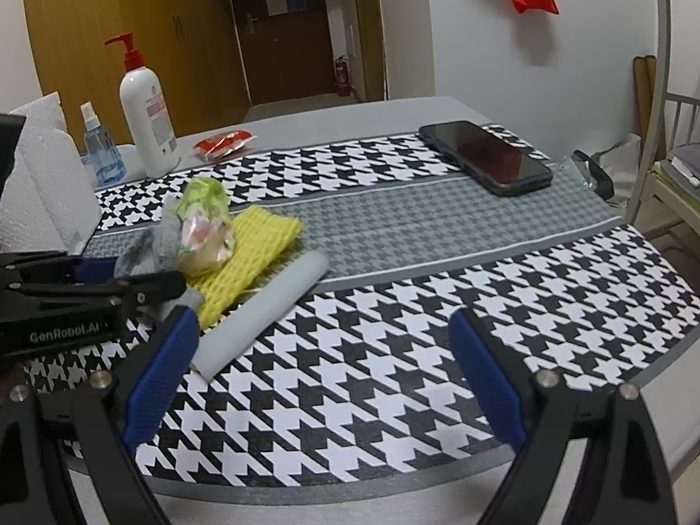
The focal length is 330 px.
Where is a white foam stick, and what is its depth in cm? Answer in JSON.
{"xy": [224, 344], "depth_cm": 16.7}
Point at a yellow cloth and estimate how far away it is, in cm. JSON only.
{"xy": [263, 233], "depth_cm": 23.6}
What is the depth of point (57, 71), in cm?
113.0
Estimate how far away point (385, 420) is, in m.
0.130
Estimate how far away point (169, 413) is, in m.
0.140
